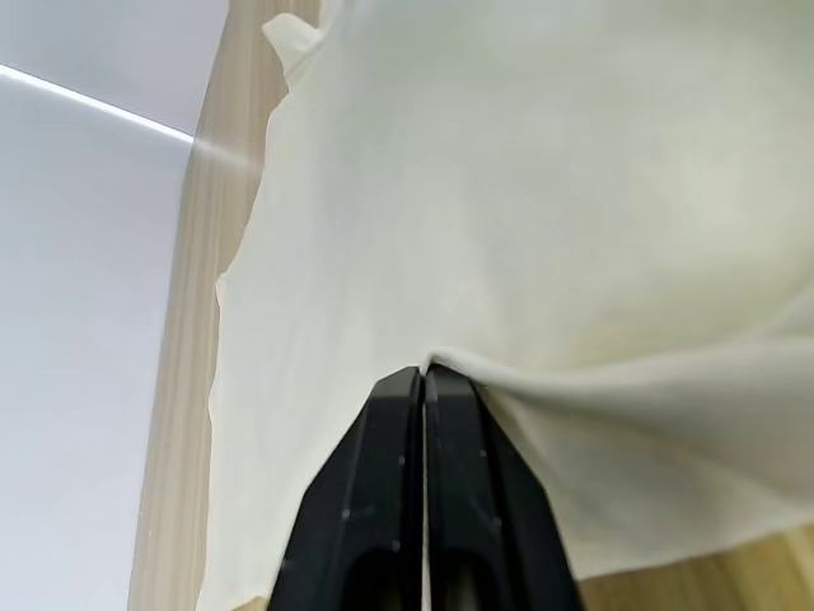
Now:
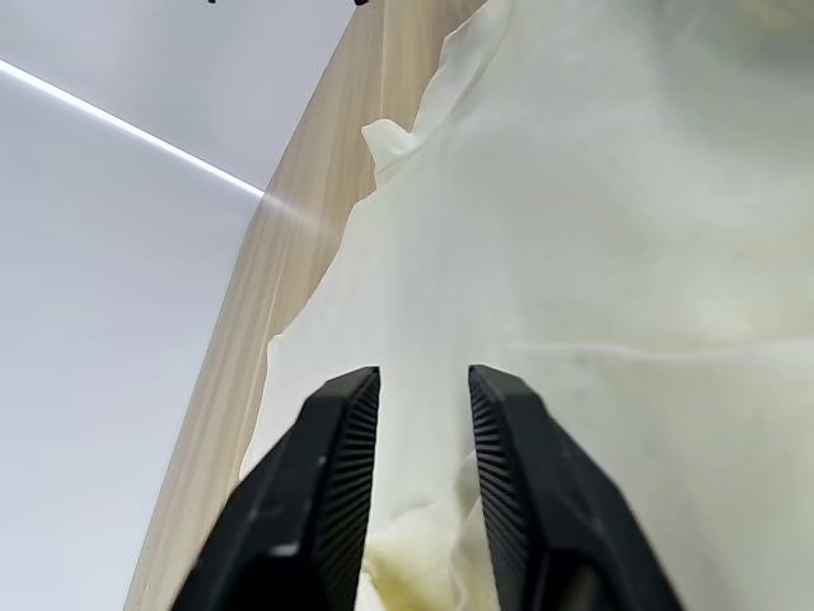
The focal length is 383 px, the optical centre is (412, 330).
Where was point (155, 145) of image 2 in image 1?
[68, 100]
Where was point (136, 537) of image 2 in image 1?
[130, 492]
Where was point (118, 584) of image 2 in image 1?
[121, 536]
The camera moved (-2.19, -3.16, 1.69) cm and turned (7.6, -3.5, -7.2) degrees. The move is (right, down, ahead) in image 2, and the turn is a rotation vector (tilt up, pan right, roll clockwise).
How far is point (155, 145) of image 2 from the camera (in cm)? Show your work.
Match in image 1: (68, 100)
Lens distortion: small
With the camera's turn undone = (68, 100) rotated by (-7.6, 3.5, 7.2) degrees = (154, 139)
Parallax in y = 139 - 145 = -6 px, too small to triangulate
Depth by eye ~ 85.2 cm
